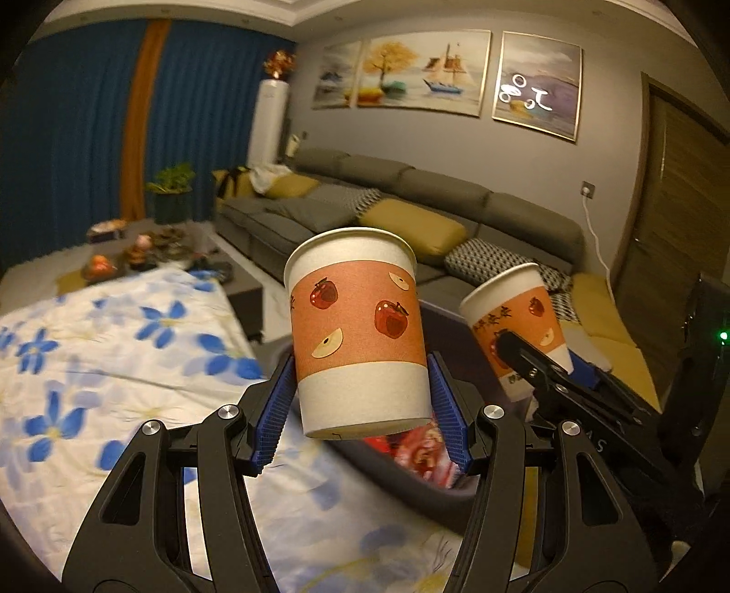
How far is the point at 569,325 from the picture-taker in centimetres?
55.7

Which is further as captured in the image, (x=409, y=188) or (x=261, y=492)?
(x=409, y=188)

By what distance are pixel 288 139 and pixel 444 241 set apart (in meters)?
2.503

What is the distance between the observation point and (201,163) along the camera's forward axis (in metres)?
2.505

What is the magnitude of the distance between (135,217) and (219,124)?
1387mm

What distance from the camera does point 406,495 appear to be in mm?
174

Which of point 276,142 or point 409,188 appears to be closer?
point 409,188

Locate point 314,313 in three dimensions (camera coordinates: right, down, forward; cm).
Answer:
(-1.8, 0.9, 10.4)

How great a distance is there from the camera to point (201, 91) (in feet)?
6.754

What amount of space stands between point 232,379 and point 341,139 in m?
2.669

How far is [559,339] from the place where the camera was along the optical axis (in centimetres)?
14.5

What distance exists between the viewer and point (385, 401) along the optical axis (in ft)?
0.277

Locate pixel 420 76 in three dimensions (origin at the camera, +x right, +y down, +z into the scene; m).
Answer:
(0.475, -1.723, 1.718)

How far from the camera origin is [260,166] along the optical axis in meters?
2.449

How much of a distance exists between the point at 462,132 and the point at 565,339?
173.4 cm

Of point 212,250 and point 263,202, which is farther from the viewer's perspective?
point 263,202

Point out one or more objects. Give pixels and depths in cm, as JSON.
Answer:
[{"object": "bin", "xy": [406, 484], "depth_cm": 16.5}, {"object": "upright paper cup", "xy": [356, 333], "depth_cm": 9.6}]

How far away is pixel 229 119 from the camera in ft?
8.159
